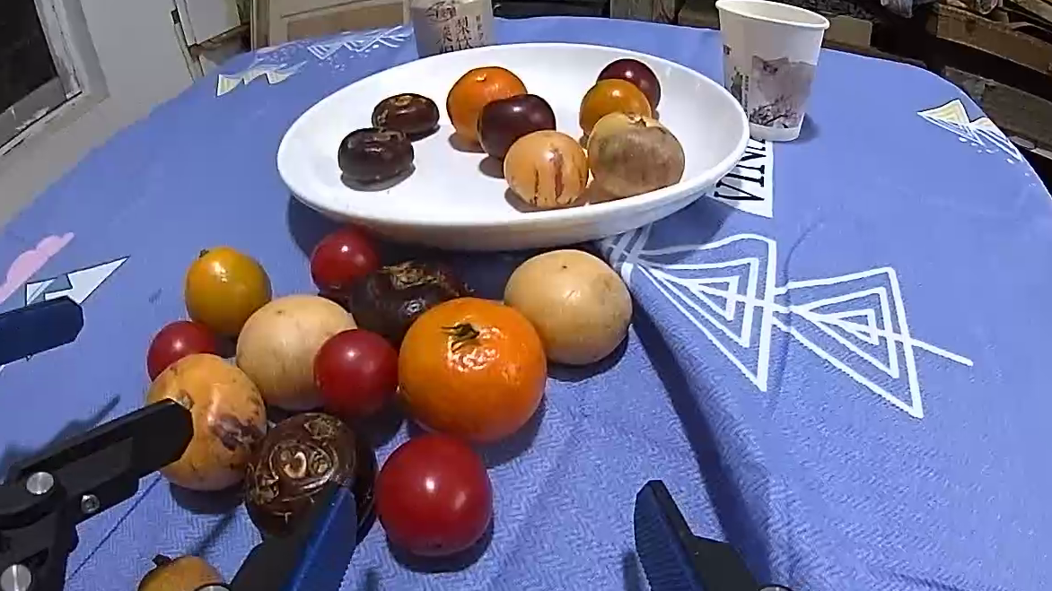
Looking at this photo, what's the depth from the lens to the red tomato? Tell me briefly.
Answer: The depth at the red tomato is 13 cm.
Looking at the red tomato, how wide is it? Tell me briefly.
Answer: The estimated width of the red tomato is 3 cm.
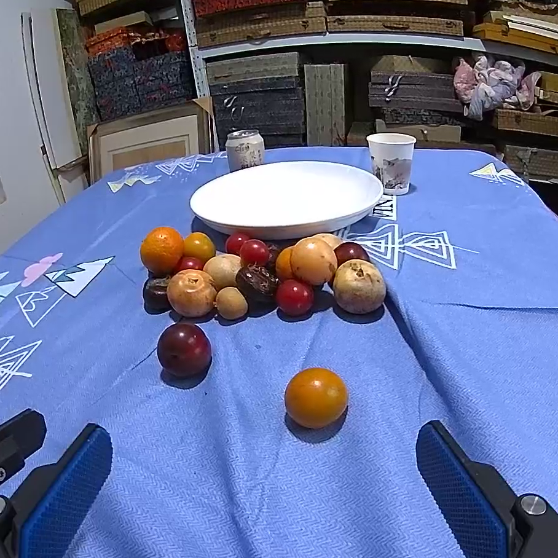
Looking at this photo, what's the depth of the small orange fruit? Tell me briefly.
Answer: The depth at the small orange fruit is 23 cm.
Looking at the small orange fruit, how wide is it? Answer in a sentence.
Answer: The estimated width of the small orange fruit is 4 cm.
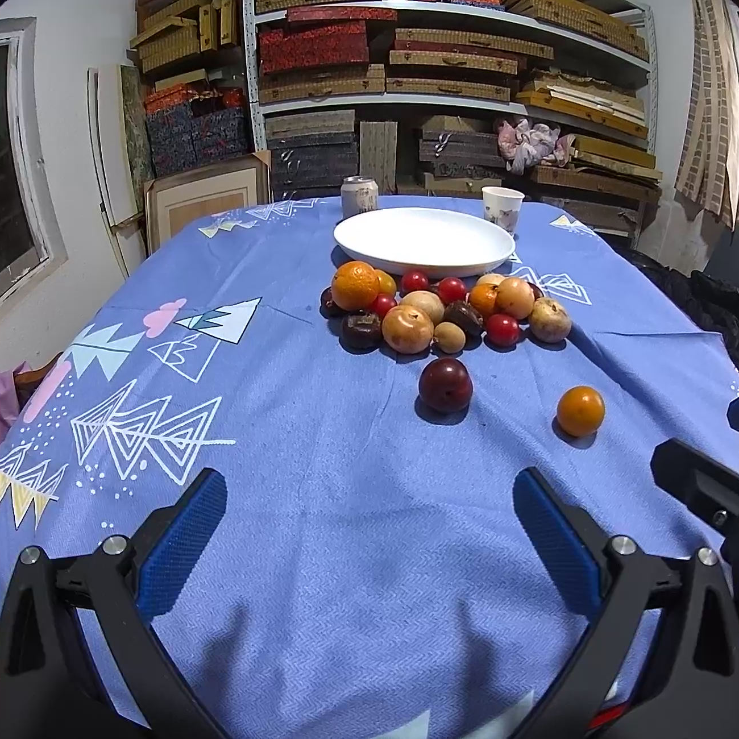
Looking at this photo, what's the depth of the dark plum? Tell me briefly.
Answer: The depth at the dark plum is 24 cm.
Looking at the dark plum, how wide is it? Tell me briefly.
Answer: The estimated width of the dark plum is 4 cm.
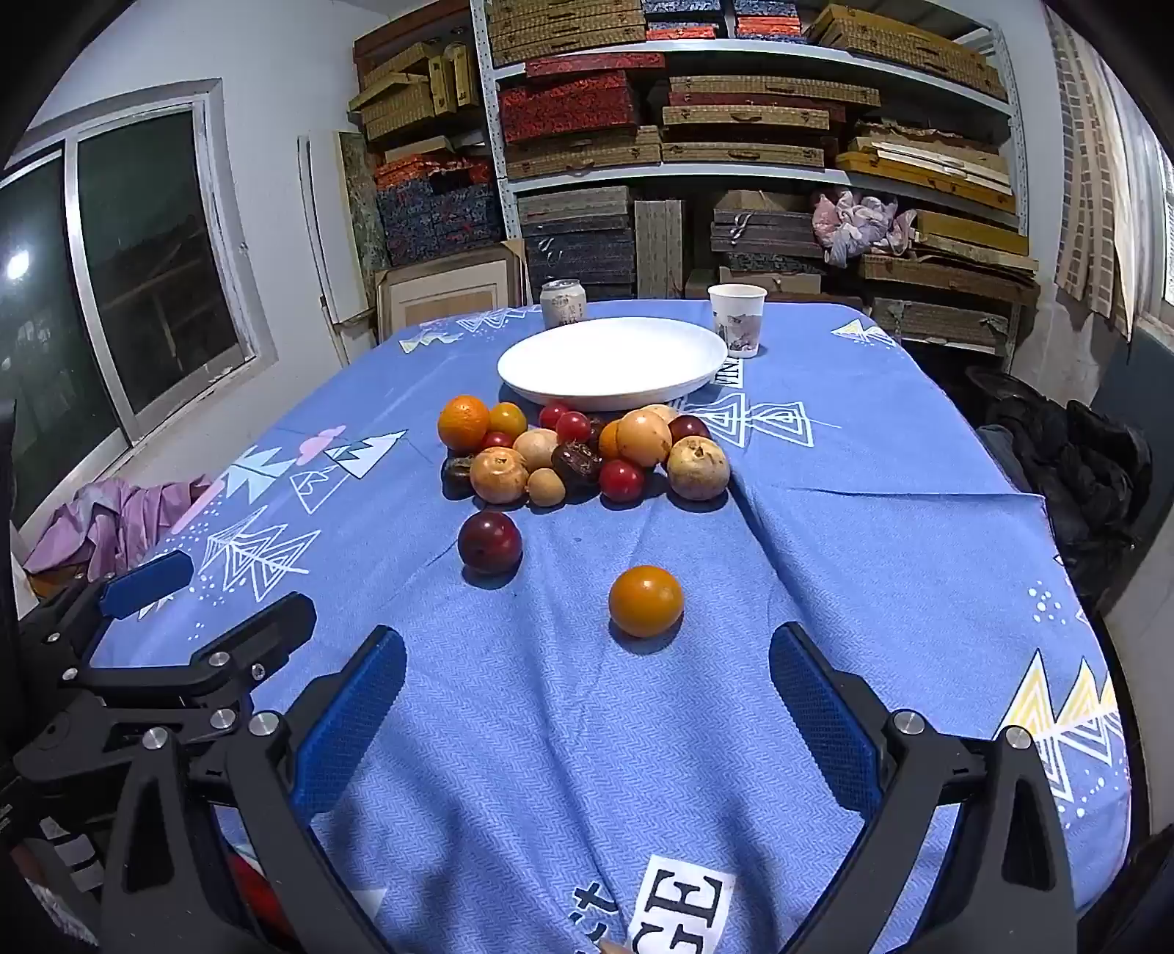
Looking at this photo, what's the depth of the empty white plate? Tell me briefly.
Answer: The depth at the empty white plate is 54 cm.
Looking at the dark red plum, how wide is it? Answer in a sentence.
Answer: The estimated width of the dark red plum is 4 cm.
